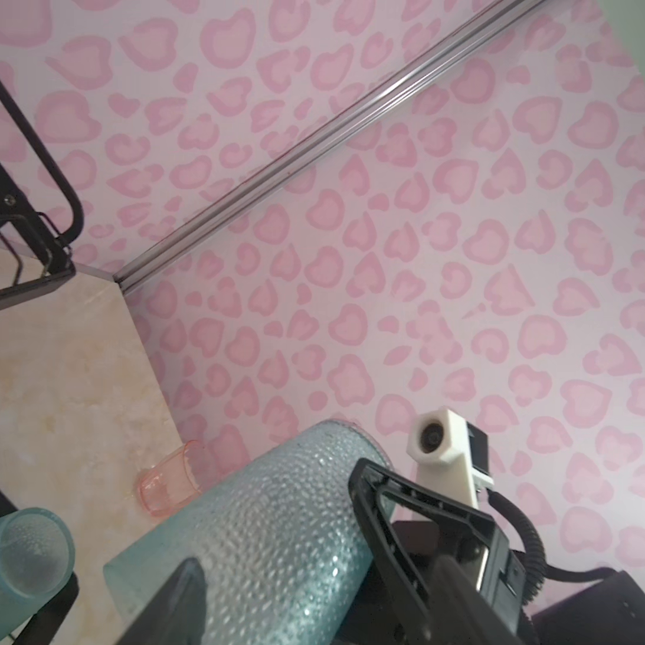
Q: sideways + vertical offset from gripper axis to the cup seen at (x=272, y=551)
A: 1.5 cm left, 3.1 cm down
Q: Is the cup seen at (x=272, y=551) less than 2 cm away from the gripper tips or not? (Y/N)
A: N
